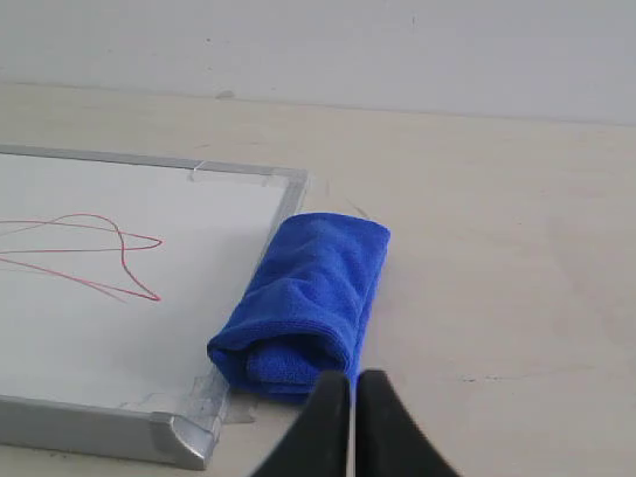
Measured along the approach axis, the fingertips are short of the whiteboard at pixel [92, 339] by 0.223 m.
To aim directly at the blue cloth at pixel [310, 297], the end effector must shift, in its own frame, down.
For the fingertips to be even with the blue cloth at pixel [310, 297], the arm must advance 0.205 m.
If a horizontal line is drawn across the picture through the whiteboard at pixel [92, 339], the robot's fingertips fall below it.
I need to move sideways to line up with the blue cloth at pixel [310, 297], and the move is 0.029 m left.
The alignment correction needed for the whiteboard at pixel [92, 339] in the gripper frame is 0.166 m left and 0.101 m down.
